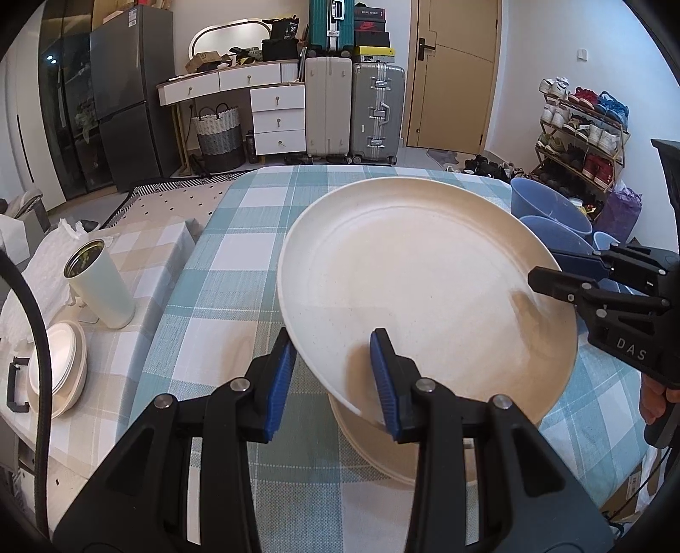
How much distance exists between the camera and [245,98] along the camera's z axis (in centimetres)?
188.2

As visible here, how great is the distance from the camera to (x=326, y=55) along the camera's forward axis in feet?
5.22

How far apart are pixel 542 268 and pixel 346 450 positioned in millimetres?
239

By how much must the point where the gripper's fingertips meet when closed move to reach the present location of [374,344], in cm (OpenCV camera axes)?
(2.0, 0.3, -0.8)

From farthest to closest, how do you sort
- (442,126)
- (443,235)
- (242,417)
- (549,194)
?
(442,126)
(549,194)
(443,235)
(242,417)

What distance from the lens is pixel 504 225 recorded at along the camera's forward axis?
0.22 m

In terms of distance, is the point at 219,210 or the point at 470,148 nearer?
the point at 219,210

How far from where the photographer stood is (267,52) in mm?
1520

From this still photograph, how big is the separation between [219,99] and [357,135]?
52.09 inches

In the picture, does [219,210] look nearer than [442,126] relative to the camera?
Yes

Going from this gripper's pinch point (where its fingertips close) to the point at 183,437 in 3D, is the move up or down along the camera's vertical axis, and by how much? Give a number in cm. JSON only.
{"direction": "down", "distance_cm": 2.3}

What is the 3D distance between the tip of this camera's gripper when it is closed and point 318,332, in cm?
2.3

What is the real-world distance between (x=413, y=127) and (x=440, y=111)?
415 mm

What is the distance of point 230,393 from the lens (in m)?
0.07

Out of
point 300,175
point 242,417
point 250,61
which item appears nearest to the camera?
point 242,417

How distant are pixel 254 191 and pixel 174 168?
2.13 m

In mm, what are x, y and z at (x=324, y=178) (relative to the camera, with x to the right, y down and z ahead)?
(-23, -225, 629)

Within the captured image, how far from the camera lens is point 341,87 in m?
1.73

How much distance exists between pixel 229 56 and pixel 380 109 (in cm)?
142.3

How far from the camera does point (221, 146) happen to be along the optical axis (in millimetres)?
1959

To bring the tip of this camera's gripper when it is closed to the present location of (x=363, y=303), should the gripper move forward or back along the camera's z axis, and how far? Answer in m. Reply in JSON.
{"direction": "forward", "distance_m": 0.048}

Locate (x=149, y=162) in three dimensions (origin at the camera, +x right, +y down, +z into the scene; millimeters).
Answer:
(-1579, -901, 1691)

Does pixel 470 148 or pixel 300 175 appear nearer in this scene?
pixel 300 175

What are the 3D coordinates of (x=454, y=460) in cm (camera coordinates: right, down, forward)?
(3.2, 5.0, 4.9)

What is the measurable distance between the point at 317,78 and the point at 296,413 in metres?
2.17

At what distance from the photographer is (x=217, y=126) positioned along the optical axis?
1.81 m

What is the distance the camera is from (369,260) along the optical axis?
198mm
